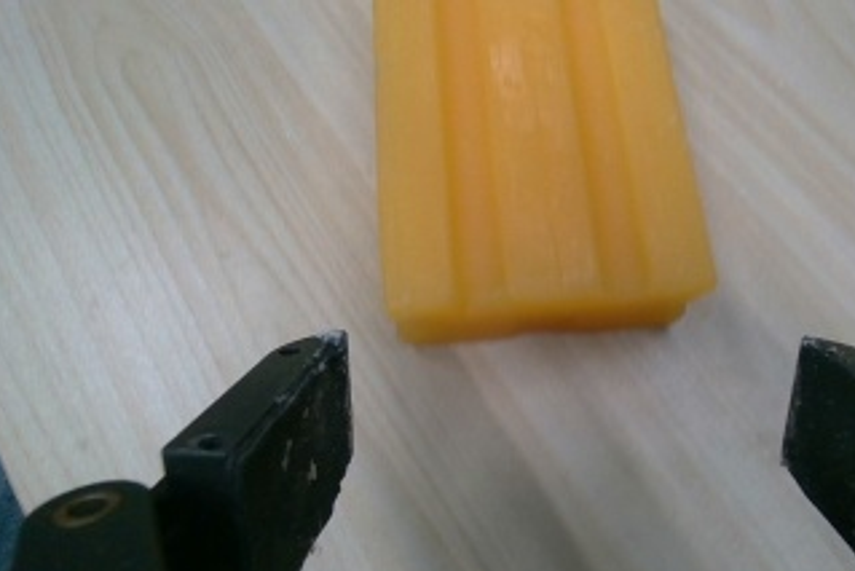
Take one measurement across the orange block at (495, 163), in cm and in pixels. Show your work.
Physical size ≈ 7.0 cm
Opposite edges: (378, 173), (688, 149)
Size in pixels = sqrt((688 - 378)^2 + (173 - 149)^2) = 311 px
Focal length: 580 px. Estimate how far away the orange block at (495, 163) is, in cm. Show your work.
Distance from the camera = focal length * physical size / size in pixels = 580 * 7.0 / 311 = 13.1 cm
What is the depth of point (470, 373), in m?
0.146
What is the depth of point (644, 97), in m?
0.138
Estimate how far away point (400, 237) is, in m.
0.123
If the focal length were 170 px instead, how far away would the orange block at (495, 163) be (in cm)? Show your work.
Distance from the camera = focal length * physical size / size in pixels = 170 * 7.0 / 311 = 3.8 cm
